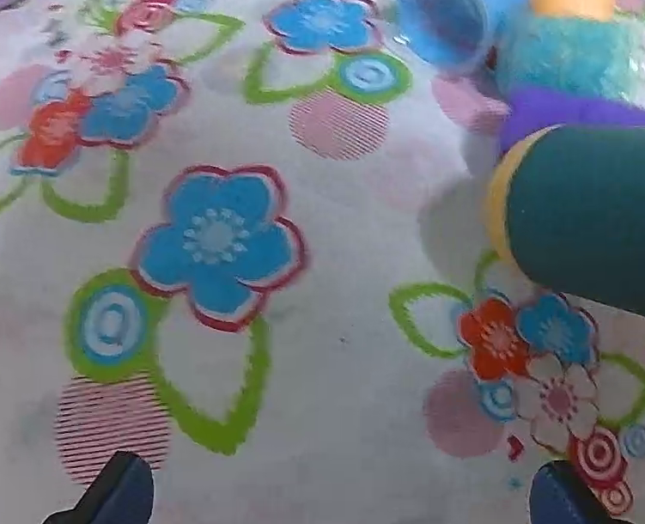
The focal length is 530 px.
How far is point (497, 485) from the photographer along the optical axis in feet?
0.645

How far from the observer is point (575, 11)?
0.274m

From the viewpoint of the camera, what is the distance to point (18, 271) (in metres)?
0.257

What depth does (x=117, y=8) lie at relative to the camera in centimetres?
37.2

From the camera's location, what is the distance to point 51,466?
0.207 metres

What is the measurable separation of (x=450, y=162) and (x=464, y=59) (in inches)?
3.14

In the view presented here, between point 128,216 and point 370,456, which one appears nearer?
point 370,456

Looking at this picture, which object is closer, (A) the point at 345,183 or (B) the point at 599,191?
(B) the point at 599,191

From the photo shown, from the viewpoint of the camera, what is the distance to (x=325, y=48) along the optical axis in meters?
0.325

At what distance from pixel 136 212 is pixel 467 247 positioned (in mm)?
172

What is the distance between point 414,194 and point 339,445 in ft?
0.428

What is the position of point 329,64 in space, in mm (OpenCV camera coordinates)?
(4, -125, 317)

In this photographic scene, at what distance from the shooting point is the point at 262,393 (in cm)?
22.1

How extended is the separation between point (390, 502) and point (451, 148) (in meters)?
0.186

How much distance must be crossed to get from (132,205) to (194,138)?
0.054 meters

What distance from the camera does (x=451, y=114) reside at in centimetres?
29.3

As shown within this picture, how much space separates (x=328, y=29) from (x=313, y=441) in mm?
265

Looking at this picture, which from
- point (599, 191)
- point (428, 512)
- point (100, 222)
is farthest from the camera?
point (100, 222)

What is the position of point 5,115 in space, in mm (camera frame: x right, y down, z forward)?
(-227, -110, 321)

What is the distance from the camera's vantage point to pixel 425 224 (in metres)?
0.258

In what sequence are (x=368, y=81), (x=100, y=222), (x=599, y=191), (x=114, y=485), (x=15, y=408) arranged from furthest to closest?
1. (x=368, y=81)
2. (x=100, y=222)
3. (x=15, y=408)
4. (x=599, y=191)
5. (x=114, y=485)

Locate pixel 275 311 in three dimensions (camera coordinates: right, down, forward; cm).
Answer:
(-2.2, 2.2, 23.9)
